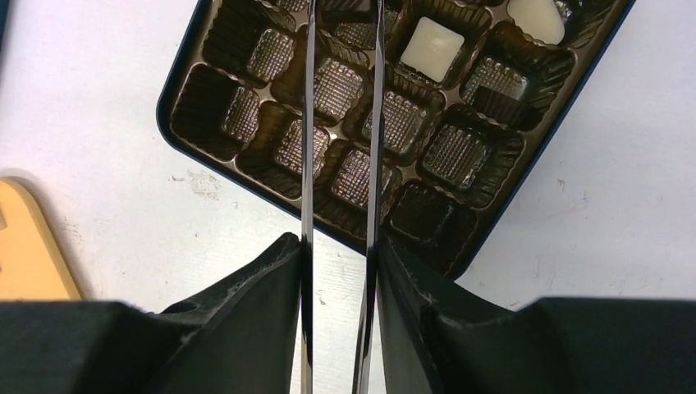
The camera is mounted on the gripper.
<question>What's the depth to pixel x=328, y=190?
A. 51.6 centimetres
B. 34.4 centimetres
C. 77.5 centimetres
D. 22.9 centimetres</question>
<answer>D</answer>
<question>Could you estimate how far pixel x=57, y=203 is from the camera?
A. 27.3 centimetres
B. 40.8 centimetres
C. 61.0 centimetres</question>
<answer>A</answer>
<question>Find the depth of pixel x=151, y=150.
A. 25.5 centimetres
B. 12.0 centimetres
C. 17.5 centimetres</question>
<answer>A</answer>
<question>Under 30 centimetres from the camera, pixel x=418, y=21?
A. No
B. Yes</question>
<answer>B</answer>
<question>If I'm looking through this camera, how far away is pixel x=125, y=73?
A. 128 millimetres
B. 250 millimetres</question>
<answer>B</answer>
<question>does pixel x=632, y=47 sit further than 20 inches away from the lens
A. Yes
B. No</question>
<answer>B</answer>
